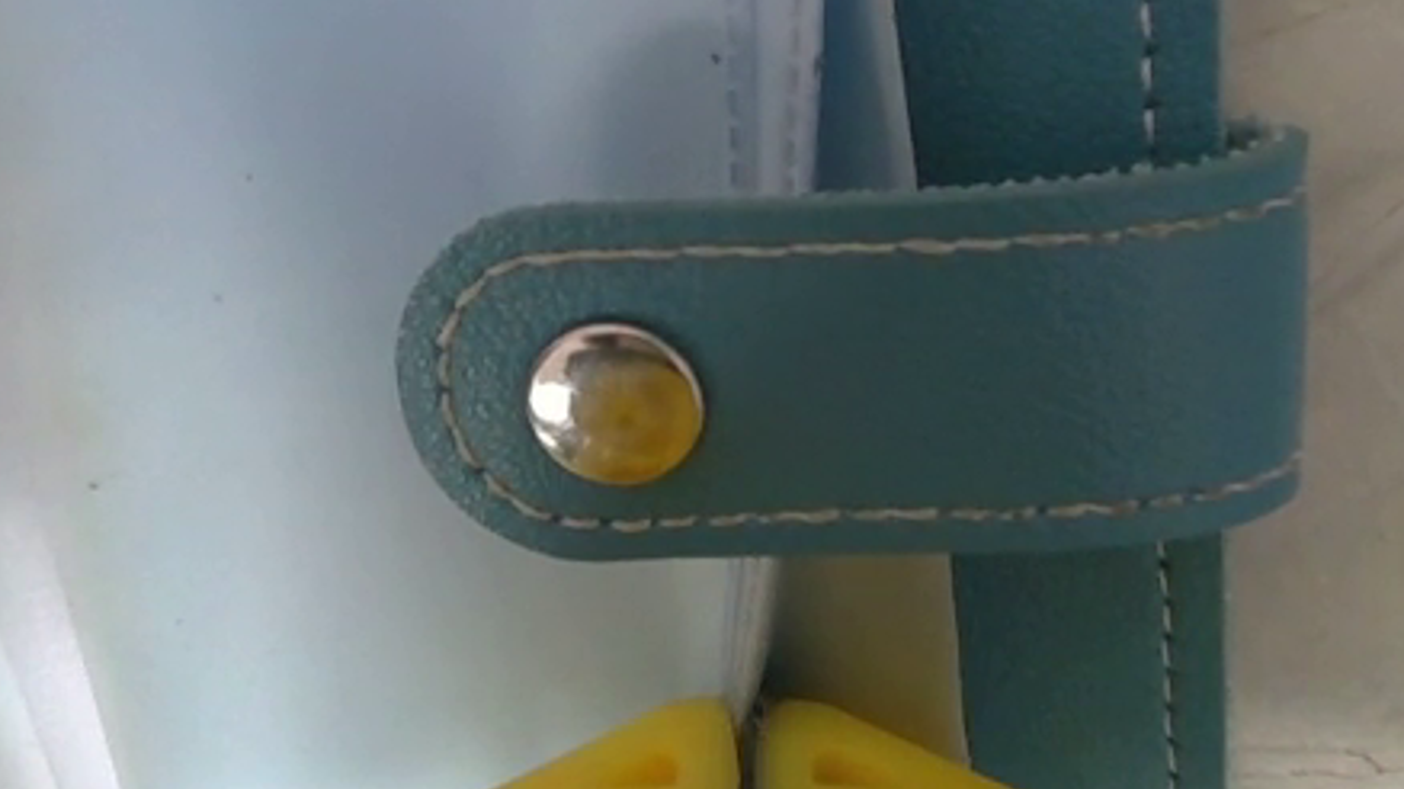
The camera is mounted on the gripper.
How much length does the teal strap seen at (1040,367) have?
1. 0.03 metres 2. 0.05 metres
2. 0.05 metres
The teal strap seen at (1040,367) width in m? No need to be exact.
0.02 metres.
